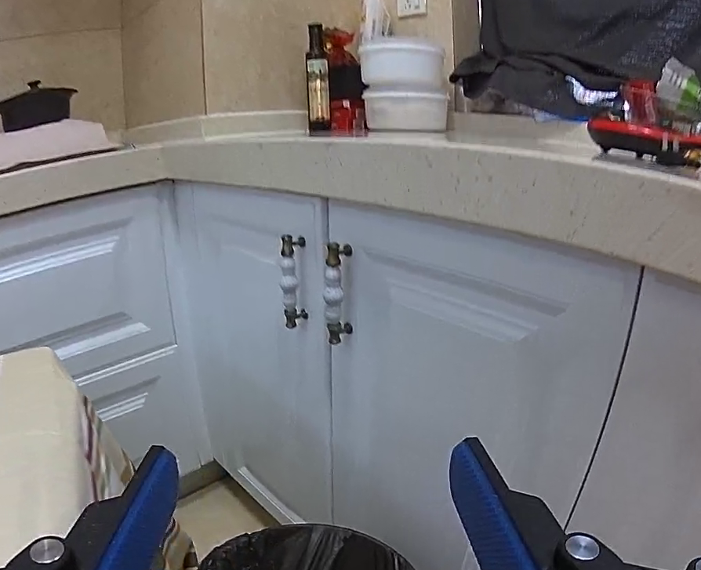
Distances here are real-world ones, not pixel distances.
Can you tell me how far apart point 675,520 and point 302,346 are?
49.5 centimetres

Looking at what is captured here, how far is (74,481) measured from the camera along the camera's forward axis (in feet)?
1.020

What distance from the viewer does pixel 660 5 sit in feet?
2.132

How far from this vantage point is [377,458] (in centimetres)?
58.2

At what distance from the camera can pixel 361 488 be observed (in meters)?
0.624

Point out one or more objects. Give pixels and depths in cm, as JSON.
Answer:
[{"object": "white cabinet doors", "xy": [386, 391], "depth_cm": 54.0}, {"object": "counter", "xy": [463, 174], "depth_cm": 36.7}]

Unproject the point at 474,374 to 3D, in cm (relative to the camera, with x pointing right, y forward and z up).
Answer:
(11.9, 44.3, -8.3)

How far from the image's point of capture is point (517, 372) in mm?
408

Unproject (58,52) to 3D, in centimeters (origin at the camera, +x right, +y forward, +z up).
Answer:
(-76.6, 101.8, 65.7)

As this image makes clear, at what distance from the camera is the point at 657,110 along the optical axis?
666 mm

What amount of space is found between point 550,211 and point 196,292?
672mm

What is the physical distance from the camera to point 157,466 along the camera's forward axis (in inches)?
4.04

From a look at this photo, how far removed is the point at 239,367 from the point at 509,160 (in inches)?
23.38

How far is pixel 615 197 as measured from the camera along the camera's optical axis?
28.2 centimetres

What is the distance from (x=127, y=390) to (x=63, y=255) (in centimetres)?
29.4

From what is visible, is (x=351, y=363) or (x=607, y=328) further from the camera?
(x=351, y=363)

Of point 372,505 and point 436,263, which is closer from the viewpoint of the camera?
point 436,263

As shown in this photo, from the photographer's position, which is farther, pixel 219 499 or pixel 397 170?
pixel 219 499
